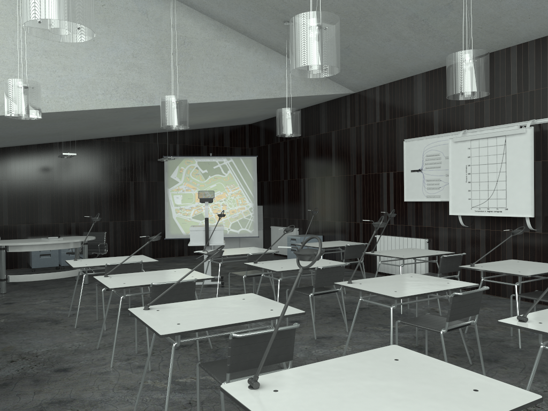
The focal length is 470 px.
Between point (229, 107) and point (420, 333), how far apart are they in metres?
5.05

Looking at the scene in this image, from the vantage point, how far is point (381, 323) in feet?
16.6

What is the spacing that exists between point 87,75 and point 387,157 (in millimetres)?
4780

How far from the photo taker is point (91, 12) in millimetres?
2534

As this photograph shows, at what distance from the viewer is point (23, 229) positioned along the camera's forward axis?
31.0 ft

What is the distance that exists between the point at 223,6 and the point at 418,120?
134 inches

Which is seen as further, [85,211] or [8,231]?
[85,211]

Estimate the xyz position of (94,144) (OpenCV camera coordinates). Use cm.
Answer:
(-383, -131, 1015)

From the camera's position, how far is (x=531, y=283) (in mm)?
5908

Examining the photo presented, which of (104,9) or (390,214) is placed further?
(104,9)

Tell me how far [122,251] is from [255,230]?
9.68 ft

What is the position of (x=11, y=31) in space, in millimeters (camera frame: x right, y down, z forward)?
(-3236, -2148, 5851)

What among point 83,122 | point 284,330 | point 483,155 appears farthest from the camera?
point 83,122

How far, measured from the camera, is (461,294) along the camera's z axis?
3.17 m

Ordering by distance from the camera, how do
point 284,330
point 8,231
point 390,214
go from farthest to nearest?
point 8,231 → point 390,214 → point 284,330

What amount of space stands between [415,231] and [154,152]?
6.18m

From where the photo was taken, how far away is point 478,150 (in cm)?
625

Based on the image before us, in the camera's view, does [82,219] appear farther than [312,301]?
Yes

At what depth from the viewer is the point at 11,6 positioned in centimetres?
587

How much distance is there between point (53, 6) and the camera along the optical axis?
238cm

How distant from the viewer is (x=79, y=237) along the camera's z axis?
7.71 metres

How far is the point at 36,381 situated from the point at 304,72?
3070mm

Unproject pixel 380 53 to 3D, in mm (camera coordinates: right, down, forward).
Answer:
(1593, -2264, 7083)
